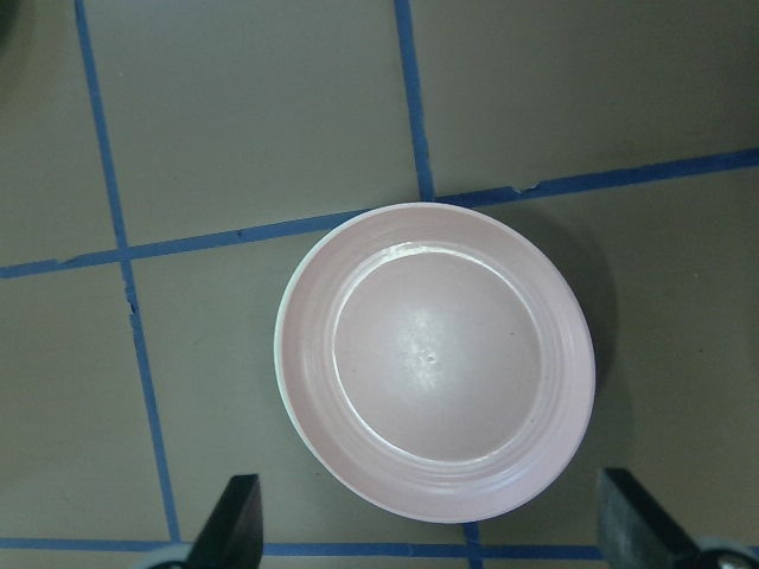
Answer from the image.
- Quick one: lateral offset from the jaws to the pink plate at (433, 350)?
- Measured left/right from the fingertips, the pink plate at (433, 350) sits 0.020 metres right.
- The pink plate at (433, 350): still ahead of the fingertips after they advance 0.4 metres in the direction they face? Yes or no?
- no
